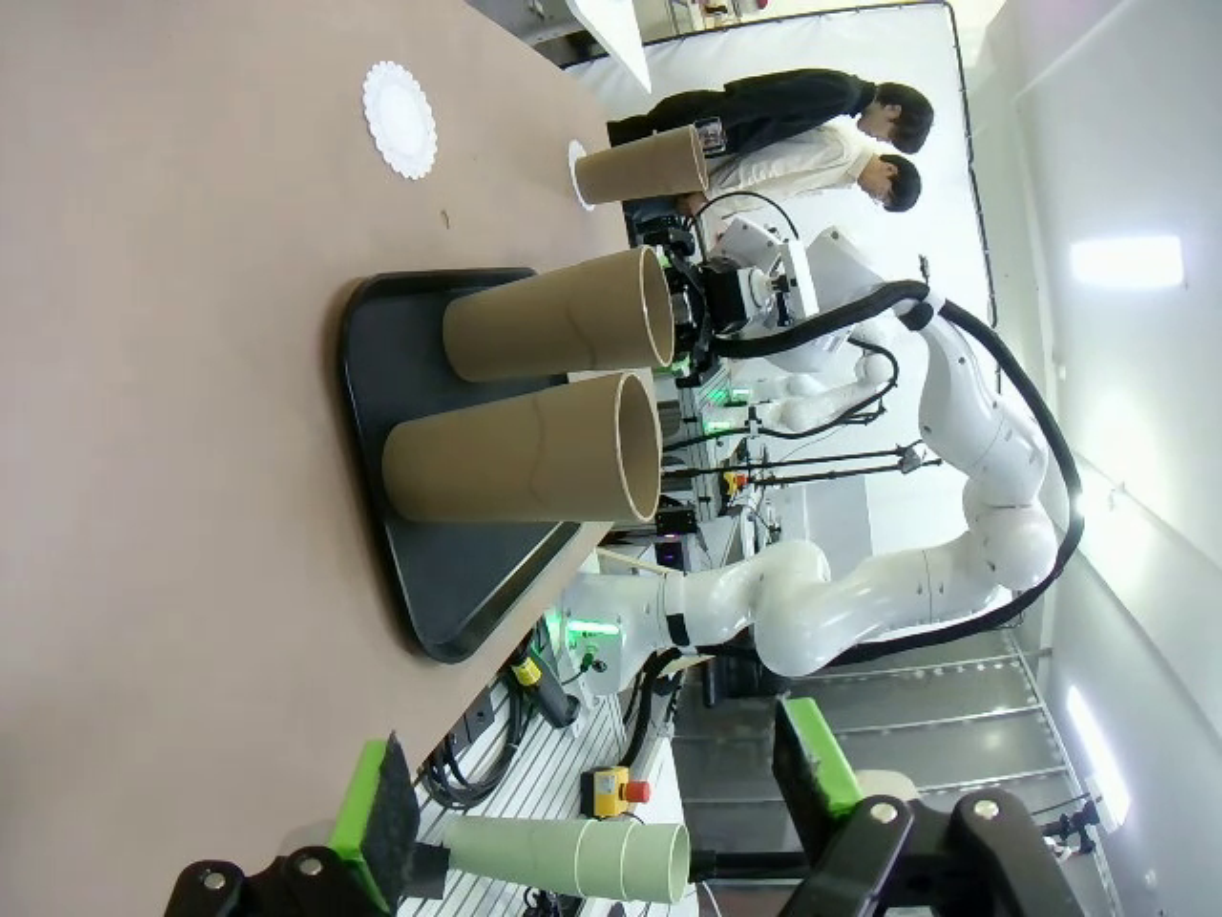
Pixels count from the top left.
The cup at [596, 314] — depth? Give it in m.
About 0.452 m from the camera.
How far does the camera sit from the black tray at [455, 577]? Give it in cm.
Looks like 48.7 cm.
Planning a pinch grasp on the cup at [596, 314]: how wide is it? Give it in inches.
Around 2.8 in, I'd say.
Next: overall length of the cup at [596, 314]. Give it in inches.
Roughly 6.6 in at its longest.
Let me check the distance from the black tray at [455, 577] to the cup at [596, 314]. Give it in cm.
It's about 21.0 cm.
